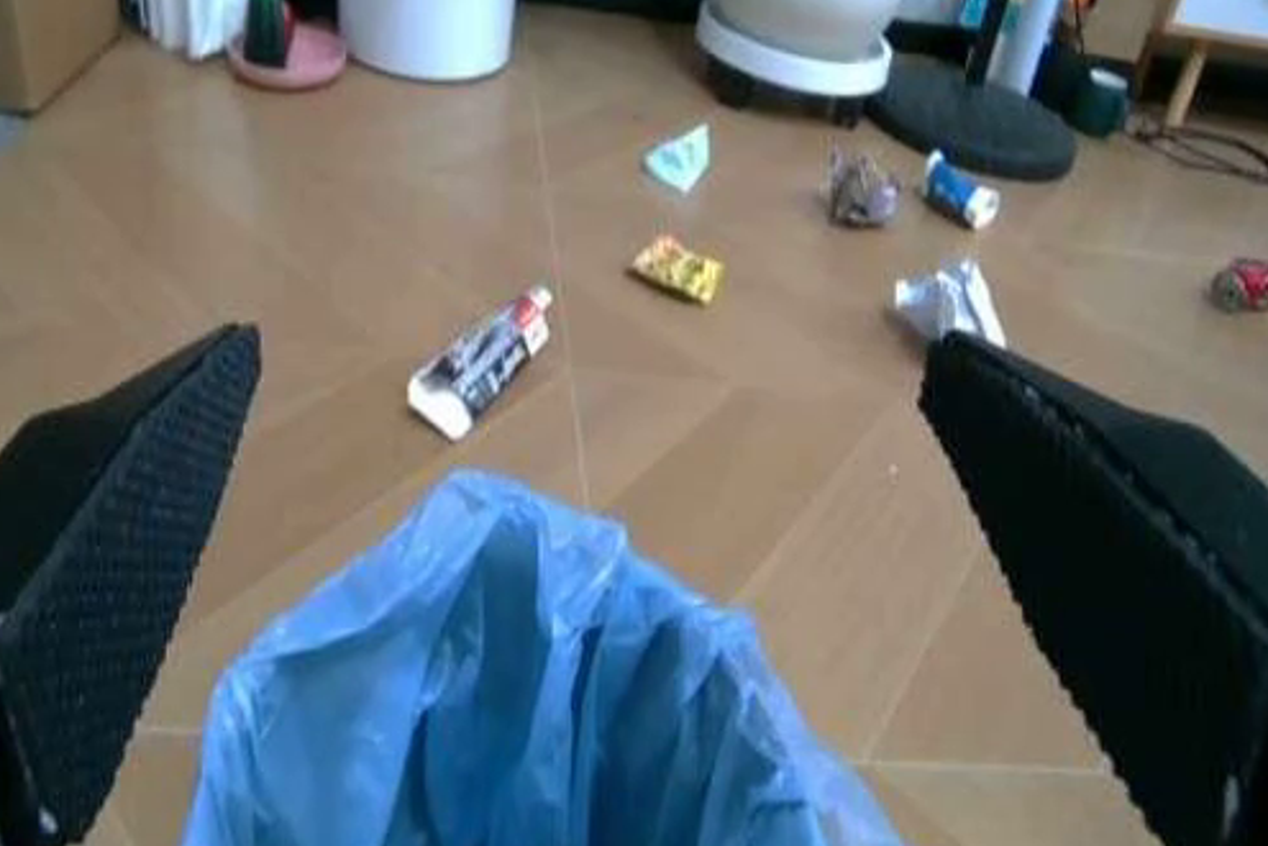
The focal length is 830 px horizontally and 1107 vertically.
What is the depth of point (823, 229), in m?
1.30
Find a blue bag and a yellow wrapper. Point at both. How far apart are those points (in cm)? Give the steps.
Blue bag: pixel (498, 706), depth ≈ 41.1 cm
Yellow wrapper: pixel (669, 265), depth ≈ 112.4 cm
Offset in the image plane ≈ 30.0 cm
Depth offset = 112.4 - 41.1 = 71.3 cm
Straight-line distance = √(offset in the image plane² + depth offset²) = √(30.0² + 71.3²) = 77.4 cm
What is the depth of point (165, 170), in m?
1.19
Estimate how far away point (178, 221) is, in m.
1.09
